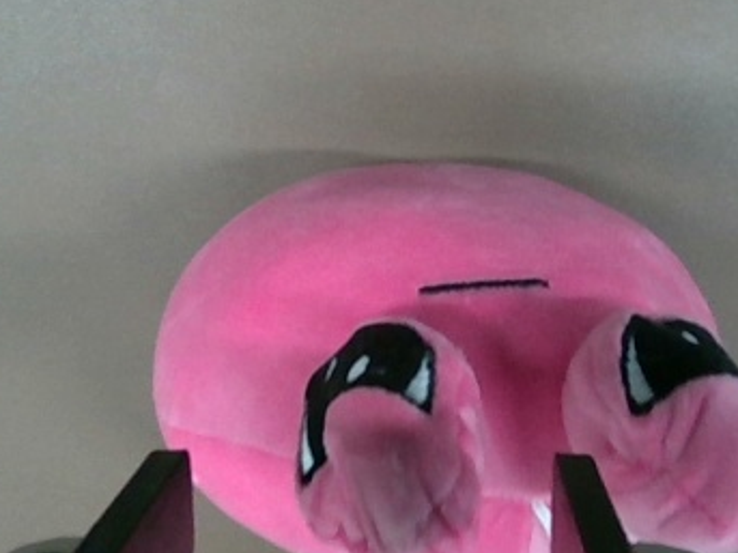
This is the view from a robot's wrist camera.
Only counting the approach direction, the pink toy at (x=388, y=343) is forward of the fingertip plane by 0.030 metres.
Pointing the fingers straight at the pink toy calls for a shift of 0.003 metres right and 0.028 metres up.
